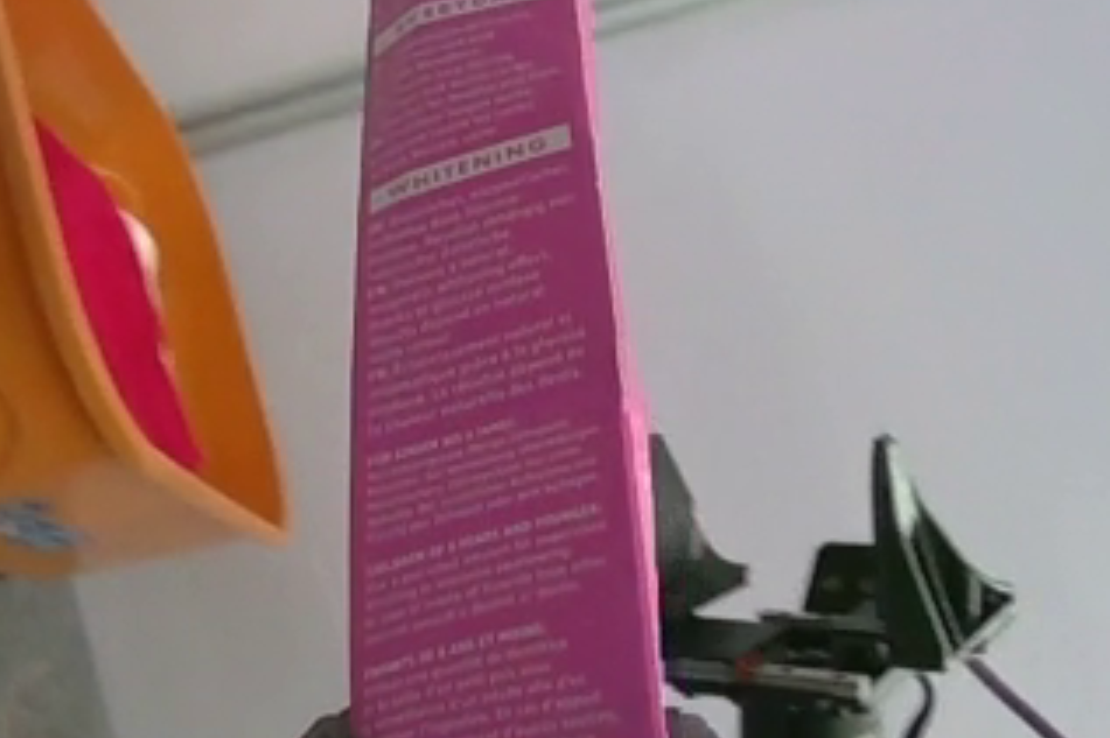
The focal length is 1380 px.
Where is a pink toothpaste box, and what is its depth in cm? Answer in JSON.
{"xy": [498, 522], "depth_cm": 14.2}
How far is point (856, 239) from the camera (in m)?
0.996
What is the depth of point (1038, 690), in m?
0.952
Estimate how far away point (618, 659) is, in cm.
13.2
